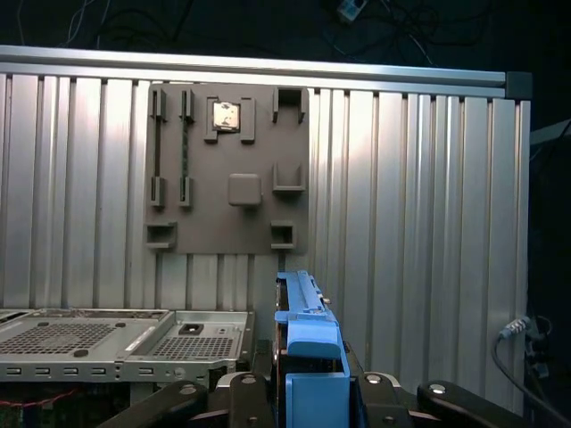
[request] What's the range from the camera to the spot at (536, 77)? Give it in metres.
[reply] 1.347 metres
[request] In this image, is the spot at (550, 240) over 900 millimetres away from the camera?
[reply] yes
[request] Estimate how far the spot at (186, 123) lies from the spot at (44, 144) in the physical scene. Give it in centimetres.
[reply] 18.8 centimetres
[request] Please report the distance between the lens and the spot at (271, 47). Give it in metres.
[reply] 1.308 metres
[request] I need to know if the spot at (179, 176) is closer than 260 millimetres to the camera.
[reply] no
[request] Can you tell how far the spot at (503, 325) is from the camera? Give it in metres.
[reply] 0.477 metres
